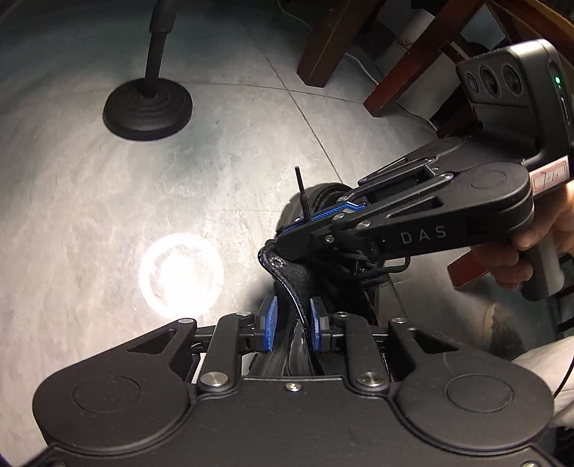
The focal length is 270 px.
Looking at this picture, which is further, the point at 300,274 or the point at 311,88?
the point at 311,88

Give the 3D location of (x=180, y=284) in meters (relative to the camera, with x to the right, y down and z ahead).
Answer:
(-0.094, 0.039, 0.205)

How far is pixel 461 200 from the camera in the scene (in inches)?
3.53

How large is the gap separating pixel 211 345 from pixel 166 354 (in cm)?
1.5

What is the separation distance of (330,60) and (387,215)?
1.369 feet

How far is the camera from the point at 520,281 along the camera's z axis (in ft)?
0.41

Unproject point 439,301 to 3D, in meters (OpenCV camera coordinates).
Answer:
(0.214, 0.095, 0.343)

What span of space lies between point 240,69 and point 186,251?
1.090 feet

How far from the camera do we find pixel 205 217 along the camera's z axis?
0.24 metres

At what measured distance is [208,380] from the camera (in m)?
0.06

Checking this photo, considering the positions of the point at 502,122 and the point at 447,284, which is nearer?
the point at 502,122

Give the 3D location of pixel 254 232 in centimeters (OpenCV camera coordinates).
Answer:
(-3.8, -0.3, 25.9)

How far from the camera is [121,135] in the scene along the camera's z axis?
0.23 metres

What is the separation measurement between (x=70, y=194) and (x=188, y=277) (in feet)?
0.47

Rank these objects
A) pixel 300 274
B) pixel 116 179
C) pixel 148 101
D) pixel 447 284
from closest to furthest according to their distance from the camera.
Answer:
pixel 300 274, pixel 116 179, pixel 148 101, pixel 447 284

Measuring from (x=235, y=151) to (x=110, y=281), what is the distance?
0.20 meters

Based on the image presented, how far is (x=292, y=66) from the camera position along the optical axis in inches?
17.98

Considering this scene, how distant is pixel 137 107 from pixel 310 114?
0.26m

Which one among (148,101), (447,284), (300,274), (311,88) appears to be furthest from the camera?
(311,88)

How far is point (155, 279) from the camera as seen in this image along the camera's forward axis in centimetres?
19.7

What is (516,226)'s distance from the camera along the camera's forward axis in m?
0.07

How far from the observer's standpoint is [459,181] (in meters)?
0.11

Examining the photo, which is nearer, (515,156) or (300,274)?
(515,156)
